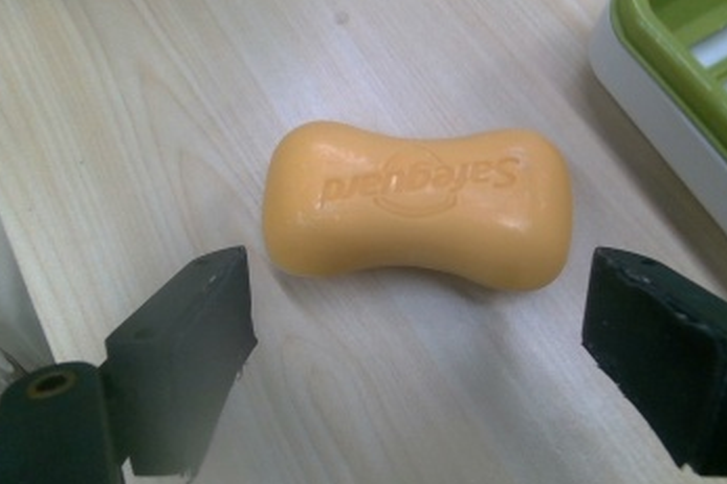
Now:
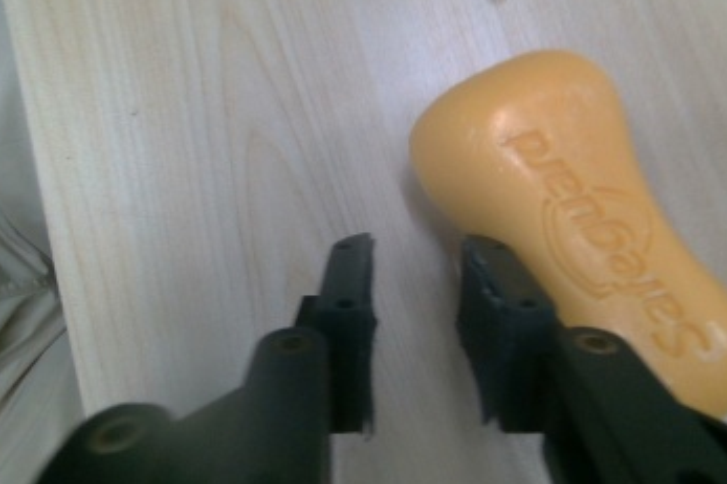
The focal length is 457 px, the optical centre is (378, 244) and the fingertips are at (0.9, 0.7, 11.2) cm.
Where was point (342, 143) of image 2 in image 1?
[252, 142]
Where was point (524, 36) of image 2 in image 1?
[369, 41]
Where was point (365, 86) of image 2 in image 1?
[261, 100]
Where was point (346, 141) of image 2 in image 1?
[255, 140]
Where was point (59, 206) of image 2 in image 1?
[27, 249]
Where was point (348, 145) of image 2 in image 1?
[258, 143]
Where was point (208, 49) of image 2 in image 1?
[134, 102]
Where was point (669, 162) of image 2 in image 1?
[491, 99]
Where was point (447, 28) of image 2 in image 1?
[312, 47]
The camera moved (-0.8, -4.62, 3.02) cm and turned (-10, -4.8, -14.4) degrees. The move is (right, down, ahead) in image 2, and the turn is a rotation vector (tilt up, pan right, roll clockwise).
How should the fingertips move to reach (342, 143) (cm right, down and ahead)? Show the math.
Match in image 1: (252, 142)
Lens distortion: small
Without the rotation = (252, 142) rotated by (10, 4.8, 14.4) degrees = (326, 32)
Disparity in y = 32 − 143 = -111 px
Pixels from centre = 32 − 244 = -212 px
Depth = (focal length × move down − pixels from centre × move ahead) / disparity = (457 × (-4.62) − (-212) × 3.02) / (-111) = (-2111.34 − (-640.24)) / (-111) = -1471.1 / (-111) = 13.3 cm
Right of the camera = (x − centre x) × depth / focal length = (342 − 378) × 13.3 / 457 = -1.0 cm
Down from the camera = (y − centre y) × depth / focal length = (143 − 244) × 13.3 / 457 = -2.9 cm
From the fingertips = (right, down, depth) − fingertips = (-1.0, -2.9, 13.3) − (0.9, 0.7, 11.2) = (-1.9, -3.6, 2.1) cm
Is that point where the fingertips would close? no
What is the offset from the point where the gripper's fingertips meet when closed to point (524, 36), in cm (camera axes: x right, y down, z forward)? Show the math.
Match in image 1: (369, 41)
Lens distortion: small
Without the rotation = (369, 41) rotated by (10, 4.8, 14.4) degrees = (475, -55)
Disparity in y = -55 − 36 = -91 px
Pixels from centre = -55 − 244 = -299 px
Depth = (focal length × move down − pixels from centre × move ahead) / disparity = (457 × (-4.62) − (-299) × 3.02) / (-91) = (-2111.34 − (-902.98)) / (-91) = -1208.36 / (-91) = 13.3 cm
Right of the camera = (x − centre x) × depth / focal length = (524 − 378) × 13.3 / 457 = 4.2 cm
Down from the camera = (y − centre y) × depth / focal length = (36 − 244) × 13.3 / 457 = -6.1 cm
From the fingertips = (right, down, depth) − fingertips = (4.2, -6.1, 13.3) − (0.9, 0.7, 11.2) = (3.3, -6.8, 2.1) cm
Is that point where the fingertips would close? no
